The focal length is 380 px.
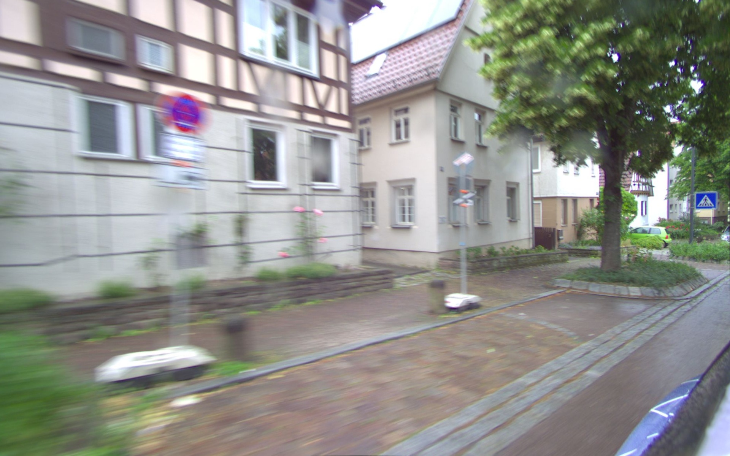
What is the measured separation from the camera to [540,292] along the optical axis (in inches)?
324

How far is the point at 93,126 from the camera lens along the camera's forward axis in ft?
17.4

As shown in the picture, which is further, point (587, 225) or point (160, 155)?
point (587, 225)

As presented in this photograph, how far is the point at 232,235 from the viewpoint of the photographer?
6742mm

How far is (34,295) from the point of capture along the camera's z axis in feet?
14.0

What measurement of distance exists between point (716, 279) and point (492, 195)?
6588 millimetres

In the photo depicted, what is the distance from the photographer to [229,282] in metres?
6.46

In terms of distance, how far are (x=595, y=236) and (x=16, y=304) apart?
22773 mm

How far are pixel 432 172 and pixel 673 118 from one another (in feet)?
24.7

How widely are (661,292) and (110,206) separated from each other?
34.3 ft

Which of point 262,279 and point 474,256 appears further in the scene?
point 474,256

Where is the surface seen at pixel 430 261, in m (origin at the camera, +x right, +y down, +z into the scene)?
(2.14, 1.10, 11.40)

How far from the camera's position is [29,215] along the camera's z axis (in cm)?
476

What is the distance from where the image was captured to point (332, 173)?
8.84 metres

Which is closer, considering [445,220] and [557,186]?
[445,220]

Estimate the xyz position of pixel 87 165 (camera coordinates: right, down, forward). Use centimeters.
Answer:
(-375, -78, 519)

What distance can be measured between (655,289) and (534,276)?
9.05 ft

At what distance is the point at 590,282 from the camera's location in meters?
8.56

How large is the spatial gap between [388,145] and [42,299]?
988 centimetres

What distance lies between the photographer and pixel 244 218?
685 cm

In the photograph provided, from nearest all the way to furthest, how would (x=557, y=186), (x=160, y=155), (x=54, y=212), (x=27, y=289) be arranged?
(x=27, y=289) < (x=54, y=212) < (x=160, y=155) < (x=557, y=186)

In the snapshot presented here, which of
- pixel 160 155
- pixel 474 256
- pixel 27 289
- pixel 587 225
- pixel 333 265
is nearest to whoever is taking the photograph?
pixel 27 289

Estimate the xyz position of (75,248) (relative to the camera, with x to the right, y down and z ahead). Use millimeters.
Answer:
(-3854, 326, 5117)
